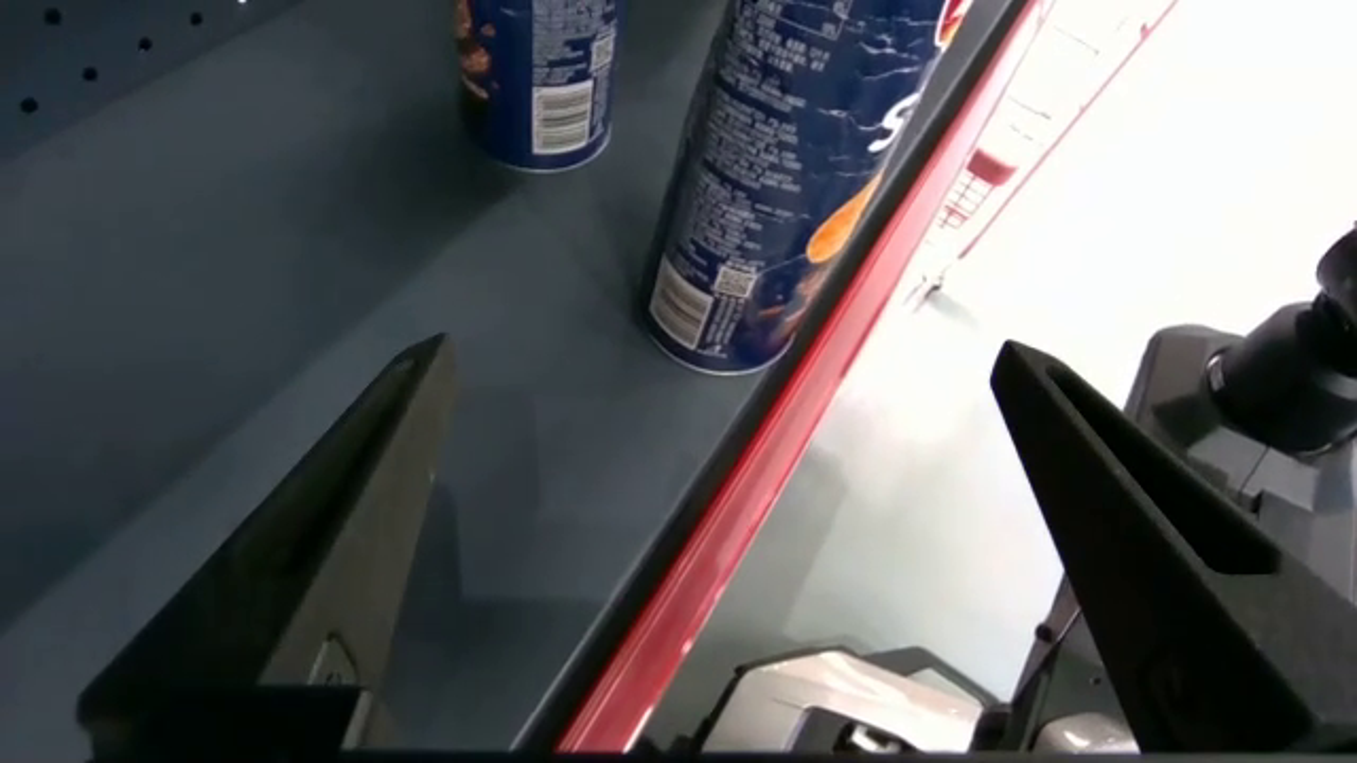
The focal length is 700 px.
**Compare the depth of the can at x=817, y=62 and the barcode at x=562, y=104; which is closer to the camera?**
can

